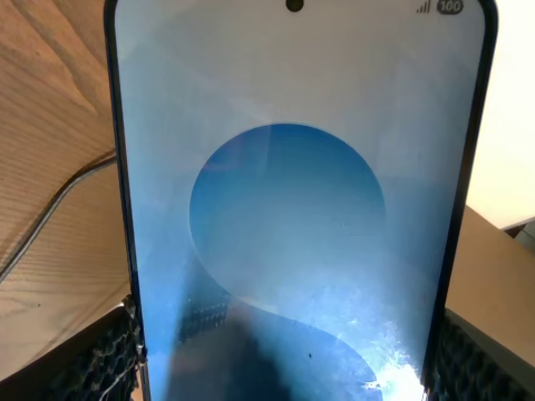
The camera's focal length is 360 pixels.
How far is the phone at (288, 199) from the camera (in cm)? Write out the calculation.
True size ≈ 7.4 cm
Edge pixels: (123, 199), (464, 199)
Size in the image = 464 − 123 = 341 px
Depth = focal length × true size ÷ size in the image = 360 × 7.4 ÷ 341 = 7.8 cm
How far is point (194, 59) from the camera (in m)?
0.070
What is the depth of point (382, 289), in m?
0.083
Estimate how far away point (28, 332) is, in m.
0.354
